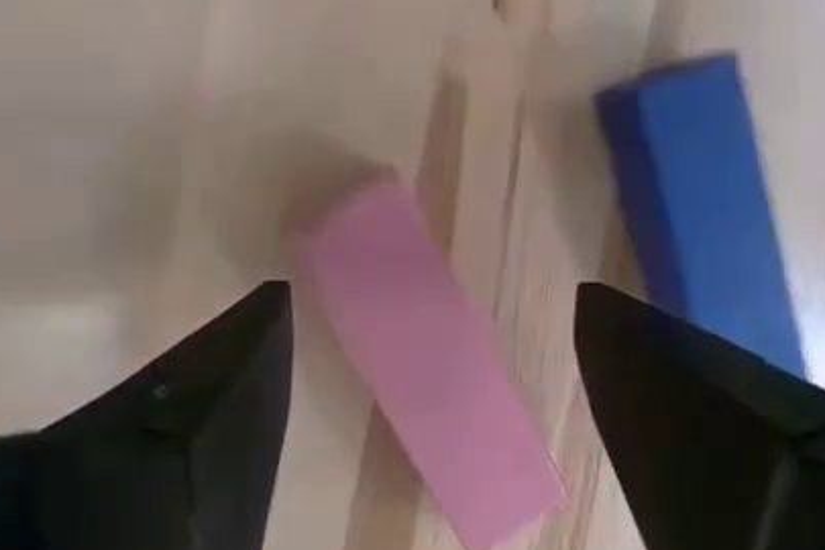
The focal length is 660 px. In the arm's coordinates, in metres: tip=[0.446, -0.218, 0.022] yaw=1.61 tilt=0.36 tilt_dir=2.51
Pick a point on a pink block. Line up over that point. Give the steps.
Pink block: pixel (383, 288)
Going straight down, the gripper lands at: (437, 296)
Offset right in the picture ~ -0.010 m
Offset up in the picture ~ 0.002 m
Picture right, in the arm's axes = (cos(yaw), sin(yaw)) = (cos(1.61), sin(1.61)) = (-0.039, 0.999)
Picture up, in the arm's axes = (-sin(yaw), cos(yaw)) = (-0.999, -0.039)
Move = offset right * picture right + offset up * picture up = -0.010 * (-0.039, 0.999) + 0.002 * (-0.999, -0.039) = (-0.002, -0.010) m
Goal = tip + move = (0.446, -0.218) + (-0.002, -0.010) = (0.444, -0.228) m
Length of the move = sqrt((-0.002)**2 + (-0.010)**2) = 0.010 m
Lined up before moving (within 0.02 m)? 0.010 < 0.02, so yes
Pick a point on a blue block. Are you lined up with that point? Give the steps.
Blue block: pixel (673, 115)
Going straight down, the gripper lands at: (437, 296)
Offset right in the picture ~ 0.046 m
Offset up in the picture ~ 0.033 m
Picture right, in the arm's axes = (cos(yaw), sin(yaw)) = (cos(1.61), sin(1.61)) = (-0.039, 0.999)
Picture up, in the arm's axes = (-sin(yaw), cos(yaw)) = (-0.999, -0.039)
Move = offset right * picture right + offset up * picture up = 0.046 * (-0.039, 0.999) + 0.033 * (-0.999, -0.039) = (-0.035, 0.045) m
Goal = tip + move = (0.446, -0.218) + (-0.035, 0.045) = (0.411, -0.173) m
Length of the move = sqrt((-0.035)**2 + 0.045**2) = 0.057 m
Lined up (within 0.02 m)? 0.057 >= 0.02, so no
